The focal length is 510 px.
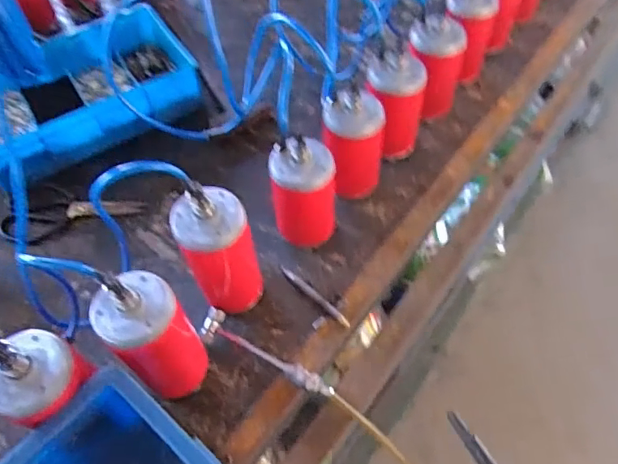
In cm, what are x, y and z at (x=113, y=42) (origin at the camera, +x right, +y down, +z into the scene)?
(-31.2, -30.1, 80.7)

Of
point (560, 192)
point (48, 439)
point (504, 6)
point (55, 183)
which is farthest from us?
point (560, 192)

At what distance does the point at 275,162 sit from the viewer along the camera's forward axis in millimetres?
592

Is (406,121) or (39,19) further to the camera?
(39,19)

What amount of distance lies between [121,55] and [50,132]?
0.584 ft

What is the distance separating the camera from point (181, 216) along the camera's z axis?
518 millimetres

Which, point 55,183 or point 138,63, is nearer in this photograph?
point 55,183

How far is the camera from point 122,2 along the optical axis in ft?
3.363

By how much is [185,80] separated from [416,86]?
35.4 cm

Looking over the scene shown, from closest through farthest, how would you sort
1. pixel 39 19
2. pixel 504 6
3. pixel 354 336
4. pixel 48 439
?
pixel 48 439, pixel 354 336, pixel 504 6, pixel 39 19

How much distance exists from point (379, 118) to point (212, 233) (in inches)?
10.34

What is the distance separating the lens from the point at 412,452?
1188 millimetres

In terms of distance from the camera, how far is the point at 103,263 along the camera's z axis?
0.695 meters

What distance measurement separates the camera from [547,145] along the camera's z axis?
5.332 ft

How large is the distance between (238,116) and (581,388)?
3.892ft

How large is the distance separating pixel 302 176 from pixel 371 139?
142mm

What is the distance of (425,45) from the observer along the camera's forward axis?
27.89 inches

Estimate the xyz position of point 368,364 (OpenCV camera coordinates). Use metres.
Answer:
(0.069, 0.154, 0.589)

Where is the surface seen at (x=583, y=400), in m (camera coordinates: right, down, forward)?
(0.716, 0.439, 1.323)

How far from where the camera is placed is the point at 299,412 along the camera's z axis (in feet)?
1.901

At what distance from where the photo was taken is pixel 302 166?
0.584m

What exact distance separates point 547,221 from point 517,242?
0.427 ft

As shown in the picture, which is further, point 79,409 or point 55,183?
point 55,183
